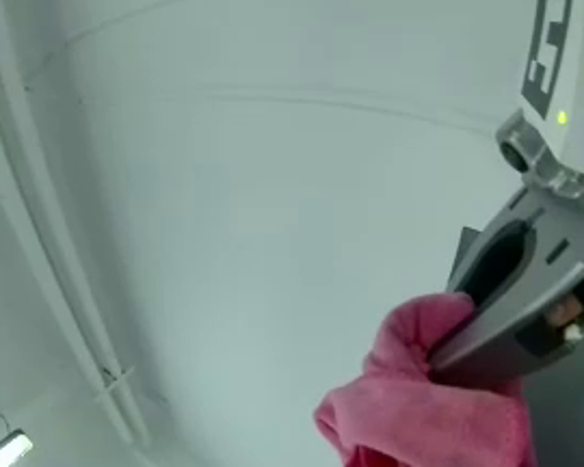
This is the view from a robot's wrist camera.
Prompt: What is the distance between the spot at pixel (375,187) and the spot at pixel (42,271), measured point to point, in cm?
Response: 150.7 centimetres

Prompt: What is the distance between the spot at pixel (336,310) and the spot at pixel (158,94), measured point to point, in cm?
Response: 99.3 centimetres

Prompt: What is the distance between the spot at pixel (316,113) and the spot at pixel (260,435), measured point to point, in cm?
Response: 179.8 centimetres

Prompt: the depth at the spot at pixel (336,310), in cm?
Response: 114.6 centimetres

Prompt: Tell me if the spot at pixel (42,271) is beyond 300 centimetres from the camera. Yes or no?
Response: No

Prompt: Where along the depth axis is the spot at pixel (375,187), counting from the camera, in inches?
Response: 36.1 inches

